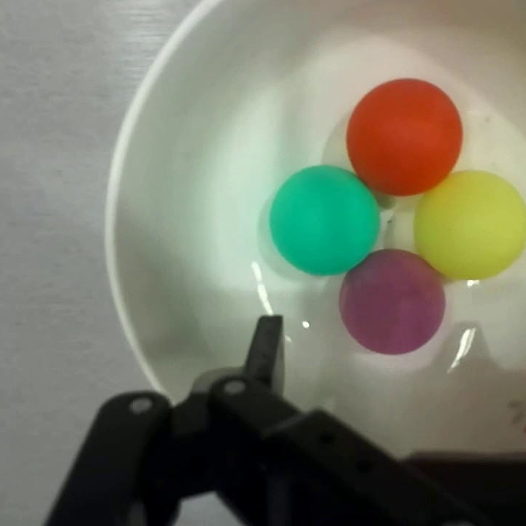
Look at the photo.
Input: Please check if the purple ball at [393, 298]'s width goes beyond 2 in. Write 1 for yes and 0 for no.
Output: 0
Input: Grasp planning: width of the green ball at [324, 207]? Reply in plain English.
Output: About 1.5 in, judging by the image.
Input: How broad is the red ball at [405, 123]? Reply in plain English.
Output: Looks like 1.5 in.
